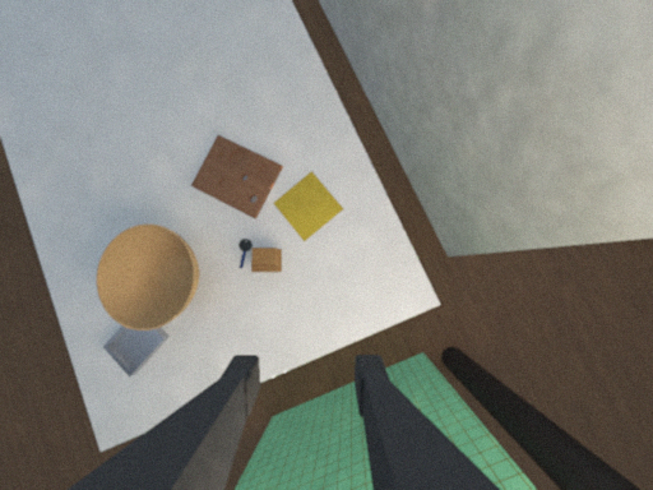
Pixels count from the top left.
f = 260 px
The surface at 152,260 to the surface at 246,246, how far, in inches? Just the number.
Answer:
7
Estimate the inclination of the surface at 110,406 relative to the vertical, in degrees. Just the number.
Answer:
90
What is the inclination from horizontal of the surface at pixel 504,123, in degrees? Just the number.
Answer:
90
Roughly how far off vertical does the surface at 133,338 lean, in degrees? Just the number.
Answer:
90
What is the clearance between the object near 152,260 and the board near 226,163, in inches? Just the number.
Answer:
4
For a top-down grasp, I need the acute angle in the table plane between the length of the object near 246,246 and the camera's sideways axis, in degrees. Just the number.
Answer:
70
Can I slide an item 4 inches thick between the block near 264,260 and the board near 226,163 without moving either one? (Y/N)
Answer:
N
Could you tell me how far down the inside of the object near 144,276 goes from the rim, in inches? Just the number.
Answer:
3
